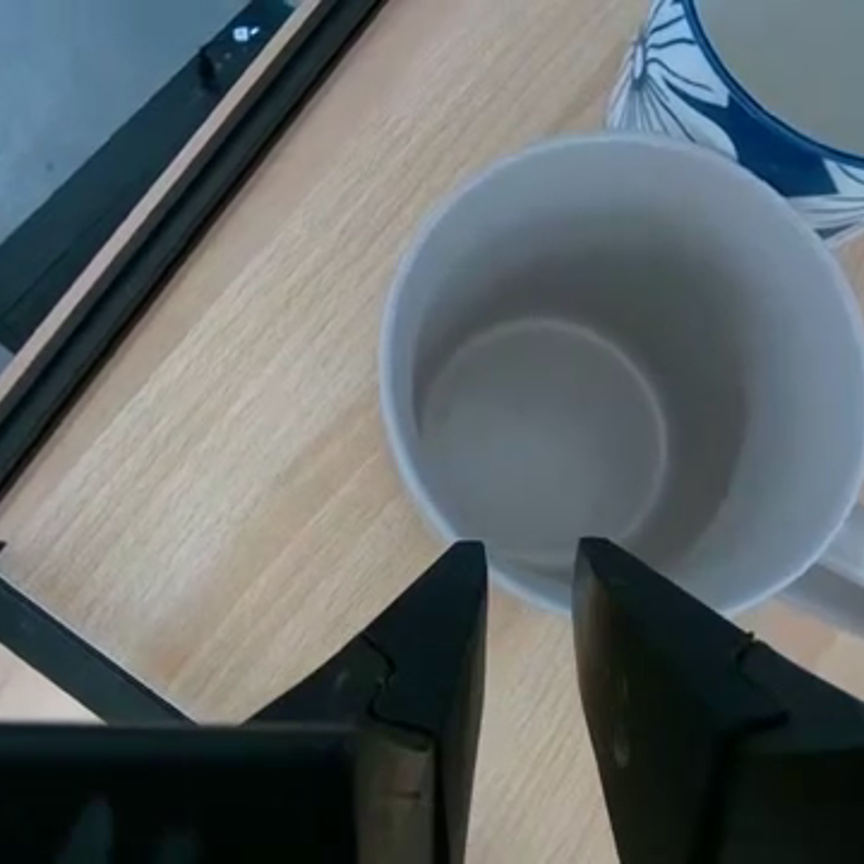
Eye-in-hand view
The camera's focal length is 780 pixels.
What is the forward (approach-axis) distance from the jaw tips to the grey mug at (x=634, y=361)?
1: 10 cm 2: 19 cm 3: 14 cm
3: 14 cm
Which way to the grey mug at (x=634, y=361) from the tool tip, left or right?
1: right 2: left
1: right
